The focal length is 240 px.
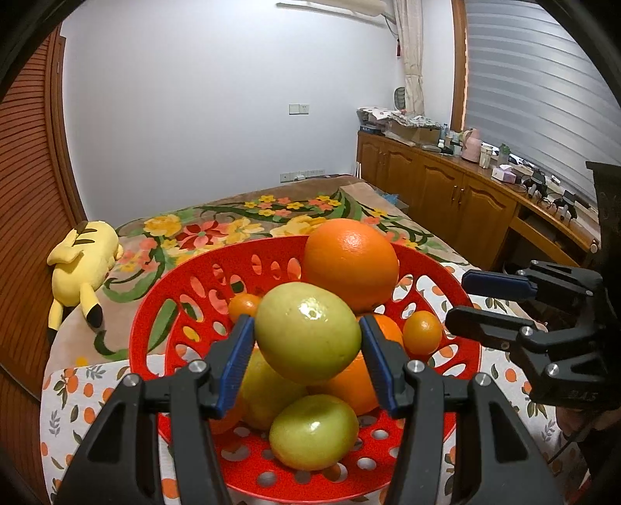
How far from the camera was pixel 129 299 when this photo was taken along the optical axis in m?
0.589

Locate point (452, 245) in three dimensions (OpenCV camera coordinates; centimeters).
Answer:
(94.7, -8.3, 137.3)

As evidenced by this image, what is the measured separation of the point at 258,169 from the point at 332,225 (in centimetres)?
188.3

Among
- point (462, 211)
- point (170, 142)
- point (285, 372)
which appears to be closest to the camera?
point (285, 372)

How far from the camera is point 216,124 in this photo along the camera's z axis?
1.510 metres

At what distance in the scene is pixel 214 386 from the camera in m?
0.068

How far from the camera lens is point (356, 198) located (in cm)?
121.6

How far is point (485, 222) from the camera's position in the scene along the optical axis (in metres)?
1.088

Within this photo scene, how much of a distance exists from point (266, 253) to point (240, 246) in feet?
0.094

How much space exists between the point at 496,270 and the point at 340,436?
1.549 m

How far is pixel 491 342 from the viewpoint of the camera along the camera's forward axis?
9.0 centimetres

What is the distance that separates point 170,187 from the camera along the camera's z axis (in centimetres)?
163.0

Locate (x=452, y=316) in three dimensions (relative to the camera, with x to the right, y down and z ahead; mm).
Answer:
(79, 32, 111)

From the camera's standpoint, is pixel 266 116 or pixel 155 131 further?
pixel 266 116

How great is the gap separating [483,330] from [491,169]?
1.705 m

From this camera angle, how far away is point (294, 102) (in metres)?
1.640

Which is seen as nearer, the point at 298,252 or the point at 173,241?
the point at 298,252
